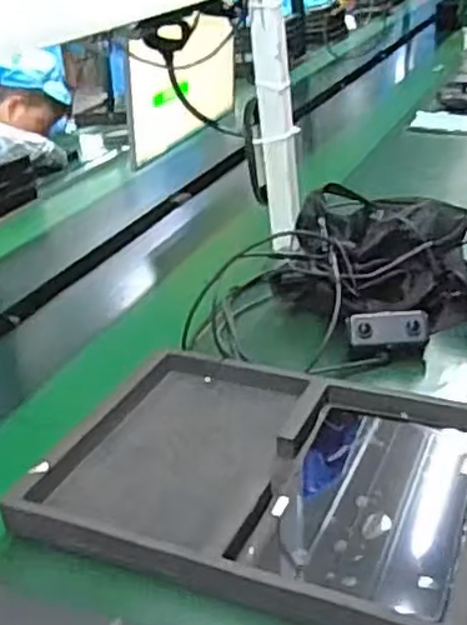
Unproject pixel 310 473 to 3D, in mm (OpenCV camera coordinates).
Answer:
(75, 158, 725)

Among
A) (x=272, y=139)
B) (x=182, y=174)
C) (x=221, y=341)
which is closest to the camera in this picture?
(x=221, y=341)

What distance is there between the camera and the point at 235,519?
0.68m

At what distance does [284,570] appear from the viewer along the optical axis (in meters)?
0.61

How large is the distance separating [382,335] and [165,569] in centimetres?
40.9

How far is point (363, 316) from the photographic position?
0.91m

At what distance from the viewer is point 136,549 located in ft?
2.12

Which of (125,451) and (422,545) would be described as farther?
(125,451)

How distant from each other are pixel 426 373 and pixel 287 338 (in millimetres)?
196

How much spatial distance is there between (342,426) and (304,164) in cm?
204.6

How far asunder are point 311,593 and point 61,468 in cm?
29.4

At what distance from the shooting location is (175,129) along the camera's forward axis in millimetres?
1528

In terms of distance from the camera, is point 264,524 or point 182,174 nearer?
point 264,524

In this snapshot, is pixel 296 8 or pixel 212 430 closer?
pixel 212 430

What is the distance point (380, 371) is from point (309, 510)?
28.3cm

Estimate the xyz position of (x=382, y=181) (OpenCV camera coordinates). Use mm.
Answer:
(359, -313, 1776)

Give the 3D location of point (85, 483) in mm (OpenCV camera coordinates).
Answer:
(-145, 168, 743)

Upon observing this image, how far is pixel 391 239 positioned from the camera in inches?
39.82

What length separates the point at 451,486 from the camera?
66.8 centimetres

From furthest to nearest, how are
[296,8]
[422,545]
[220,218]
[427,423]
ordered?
[296,8]
[220,218]
[427,423]
[422,545]

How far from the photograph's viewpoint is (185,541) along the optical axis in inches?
25.71

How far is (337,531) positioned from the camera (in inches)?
25.33

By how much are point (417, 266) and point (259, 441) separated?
381mm
